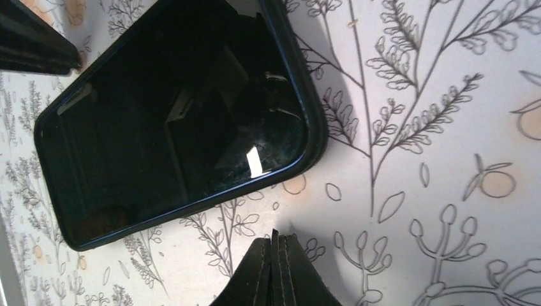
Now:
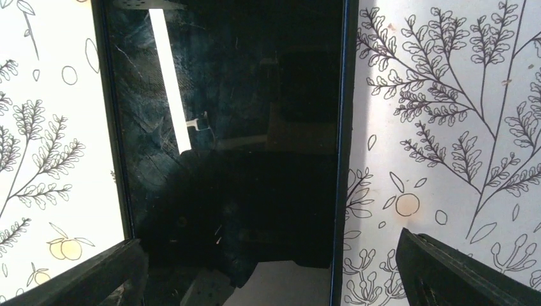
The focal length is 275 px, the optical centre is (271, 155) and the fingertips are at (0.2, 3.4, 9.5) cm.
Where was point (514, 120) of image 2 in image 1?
[378, 61]
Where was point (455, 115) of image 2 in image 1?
[311, 74]
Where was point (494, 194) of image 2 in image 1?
[386, 155]
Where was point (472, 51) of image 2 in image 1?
[306, 7]
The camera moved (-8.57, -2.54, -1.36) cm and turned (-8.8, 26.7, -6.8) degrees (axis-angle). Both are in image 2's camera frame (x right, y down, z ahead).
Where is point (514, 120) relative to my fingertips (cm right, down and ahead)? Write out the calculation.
Same point in image 1: (378, 61)
Lens distortion: small
Without the rotation = (378, 61) rotated by (8.8, -26.7, 6.8) degrees = (260, 26)
Parallax in x = 260 − 514 = -254 px
Pixels from centre = 260 − 271 = -11 px
Depth = (focal length × move right − pixels from centre × move ahead) / parallax = (275 × (-8.57) − (-11) × (-1.36)) / (-254) = (-2356.75 − 14.96) / (-254) = -2371.71 / (-254) = 9.3 cm
Right of the camera = (x − centre x) × depth / focal length = (514 − 271) × 9.3 / 275 = 8.2 cm
Down from the camera = (y − centre y) × depth / focal length = (120 − 155) × 9.3 / 275 = -1.2 cm
Offset = (right, down, depth) − fingertips = (8.2, -1.2, 9.3) − (0.2, 3.4, 9.5) = (8.0, -4.6, -0.2) cm
Between the fingers? no
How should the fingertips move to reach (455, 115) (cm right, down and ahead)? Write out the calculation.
Same point in image 1: (311, 74)
Lens distortion: small
Without the rotation = (311, 74) rotated by (8.8, -26.7, 6.8) degrees = (191, 19)
Parallax in x = 191 − 455 = -264 px
Pixels from centre = 191 − 271 = -80 px
Depth = (focal length × move right − pixels from centre × move ahead) / parallax = (275 × (-8.57) − (-80) × (-1.36)) / (-264) = (-2356.75 − 108.8) / (-264) = -2465.55 / (-264) = 9.3 cm
Right of the camera = (x − centre x) × depth / focal length = (455 − 271) × 9.3 / 275 = 6.2 cm
Down from the camera = (y − centre y) × depth / focal length = (115 − 155) × 9.3 / 275 = -1.4 cm
Offset = (right, down, depth) − fingertips = (6.2, -1.4, 9.3) − (0.2, 3.4, 9.5) = (6.0, -4.8, -0.2) cm
Between the fingers? no
